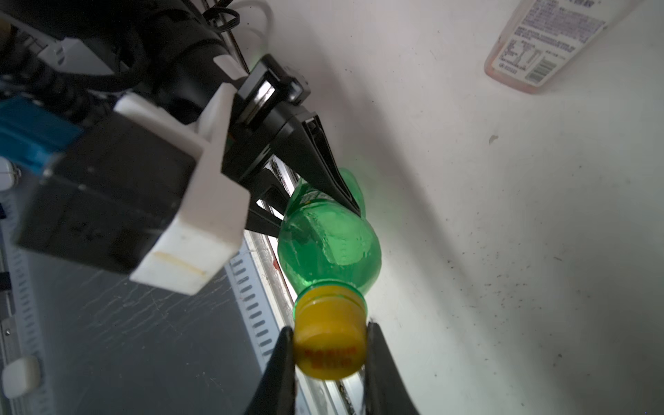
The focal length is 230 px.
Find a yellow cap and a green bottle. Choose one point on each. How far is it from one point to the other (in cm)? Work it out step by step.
Yellow cap: pixel (330, 310), depth ≈ 7.9 cm
Green bottle: pixel (328, 249), depth ≈ 11.5 cm
Gap in the image plane ≈ 1.3 cm
Depth gap = 11.5 - 7.9 = 3.6 cm
Straight-line distance = √(gap in the image plane² + depth gap²) = √(1.3² + 3.6²) = 3.8 cm
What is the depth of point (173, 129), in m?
0.07
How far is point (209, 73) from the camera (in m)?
0.13
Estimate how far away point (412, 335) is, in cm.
25.5
